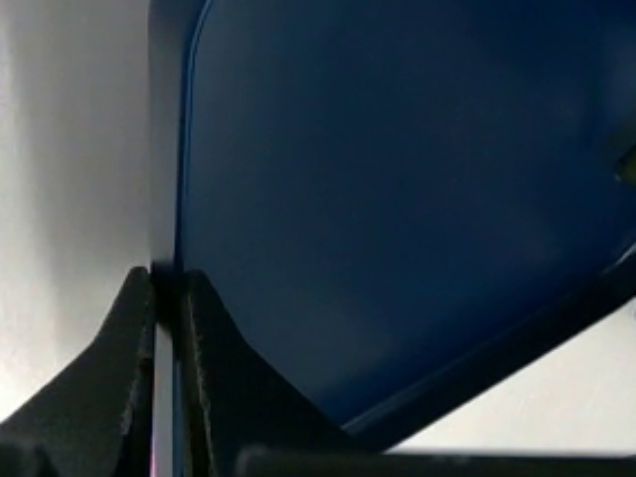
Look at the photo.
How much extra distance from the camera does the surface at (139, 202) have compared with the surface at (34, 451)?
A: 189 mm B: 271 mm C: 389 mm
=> A
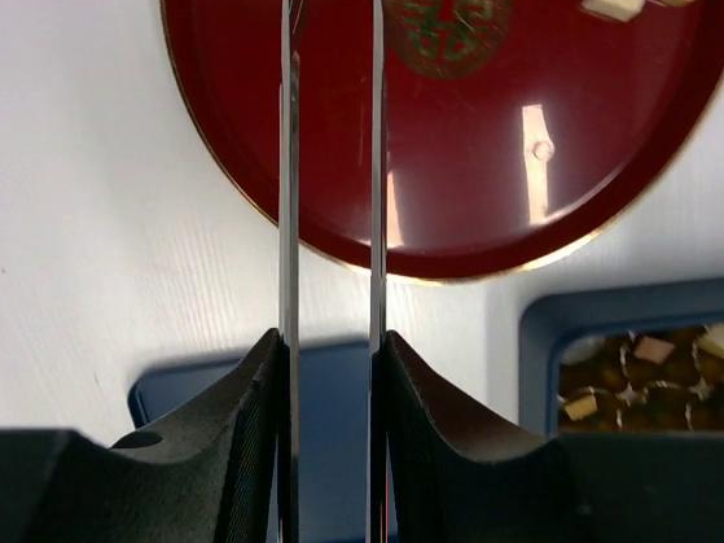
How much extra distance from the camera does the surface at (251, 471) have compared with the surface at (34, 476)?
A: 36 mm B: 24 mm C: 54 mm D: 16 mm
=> C
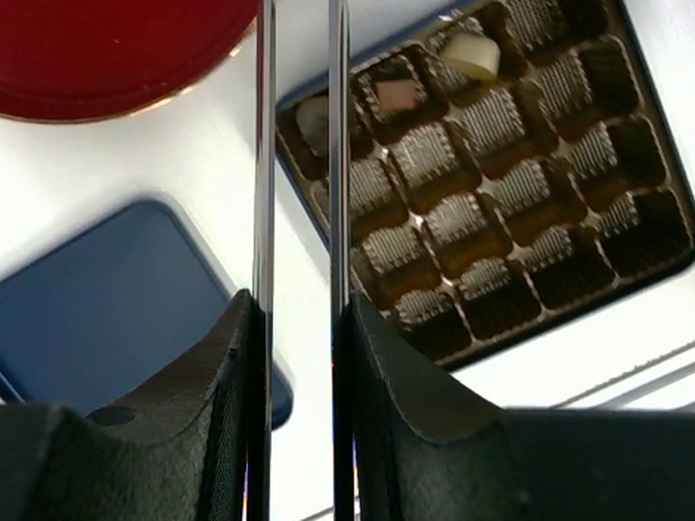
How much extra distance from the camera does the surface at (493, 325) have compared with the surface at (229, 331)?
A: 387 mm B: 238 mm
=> B
